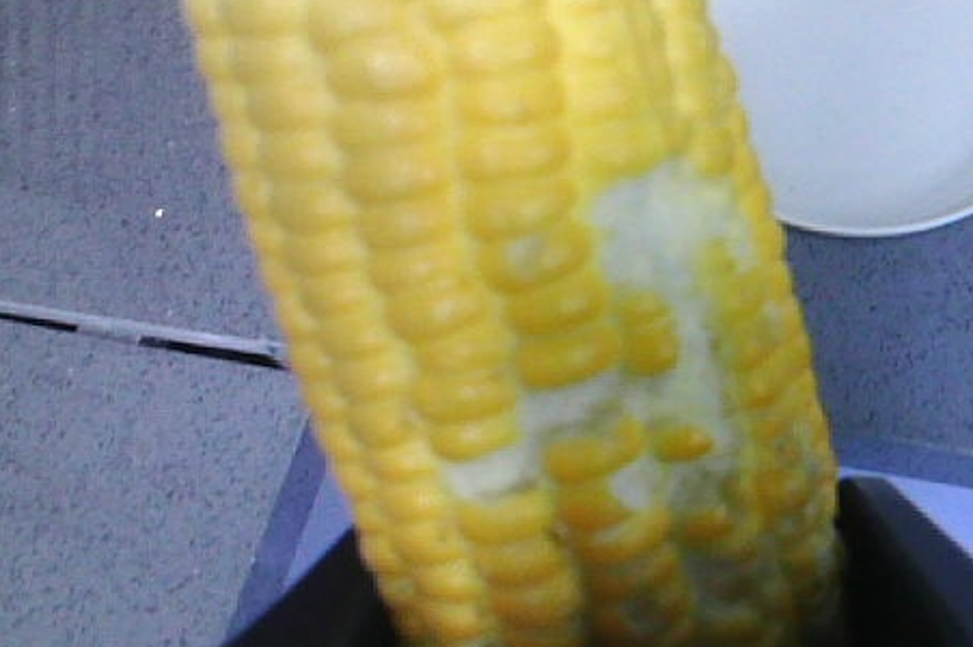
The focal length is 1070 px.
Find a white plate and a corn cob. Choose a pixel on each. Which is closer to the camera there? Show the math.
White plate: at (905, 59), depth ≈ 54.2 cm
Corn cob: at (503, 195), depth ≈ 8.3 cm
Depths: 8.3 < 54.2
Closer: corn cob
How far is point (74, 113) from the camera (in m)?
0.571
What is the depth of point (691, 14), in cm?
9.1
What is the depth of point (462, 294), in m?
0.085
